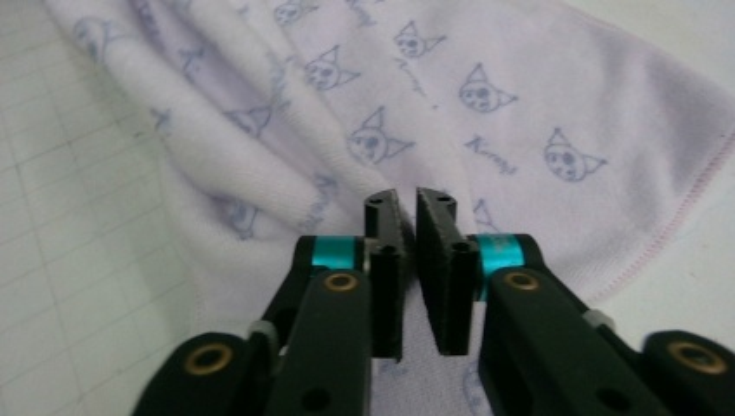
<question>Looking at this photo, is the spot at pixel (x=614, y=16) or the spot at pixel (x=144, y=331) farther from where the picture was taken?</question>
<answer>The spot at pixel (x=614, y=16)</answer>
<question>Range to the spot at pixel (x=70, y=285)?</question>
<answer>0.148 m</answer>
<question>How much further from the lens than the spot at pixel (x=704, y=281) is the spot at pixel (x=40, y=19)?</question>
<answer>0.064 m</answer>
<question>Can you estimate how far the spot at pixel (x=619, y=390) is from the spot at pixel (x=70, y=285)?</question>
<answer>0.181 m</answer>
